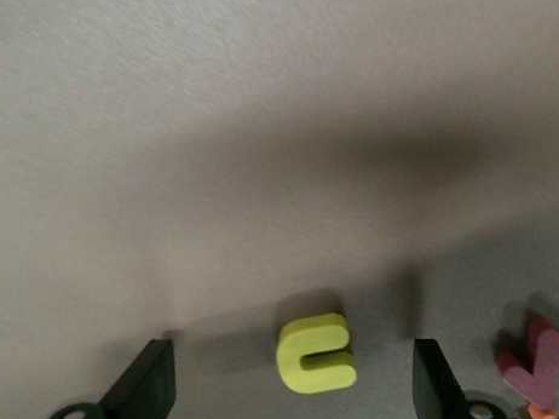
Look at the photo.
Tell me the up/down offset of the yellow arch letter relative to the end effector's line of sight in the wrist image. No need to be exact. Just 5 millimetres up.
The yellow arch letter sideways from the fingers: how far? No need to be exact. Something like 8 millimetres right.
